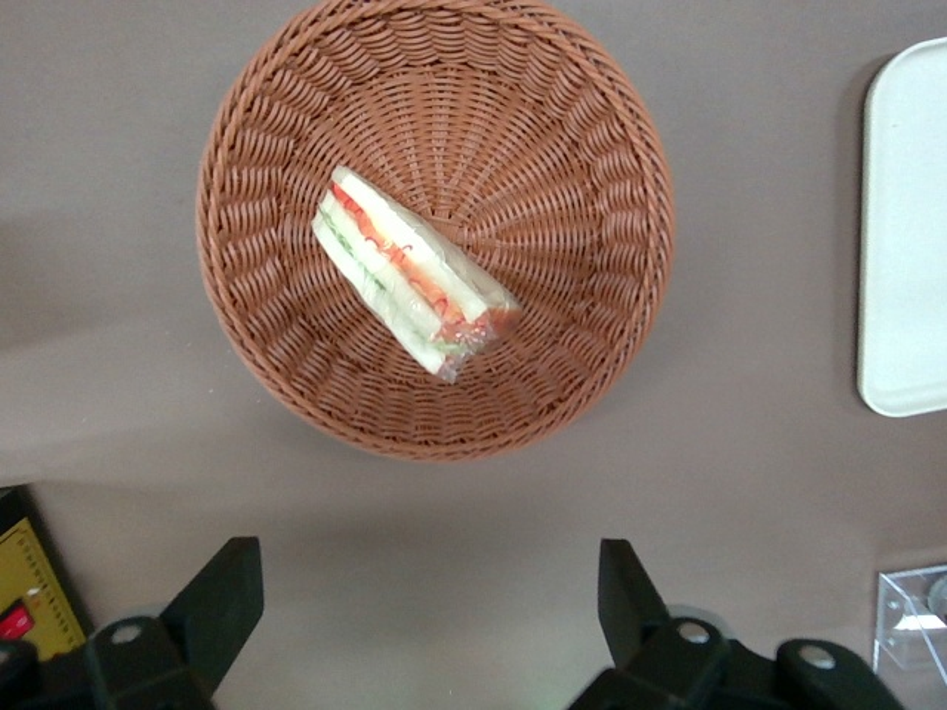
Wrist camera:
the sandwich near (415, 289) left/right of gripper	left
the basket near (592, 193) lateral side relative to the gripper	right
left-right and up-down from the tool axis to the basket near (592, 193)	91mm to the right; 127mm up
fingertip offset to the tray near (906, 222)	320mm to the right; 110mm up; 263mm forward
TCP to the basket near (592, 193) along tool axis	245mm
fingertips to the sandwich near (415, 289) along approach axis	156mm
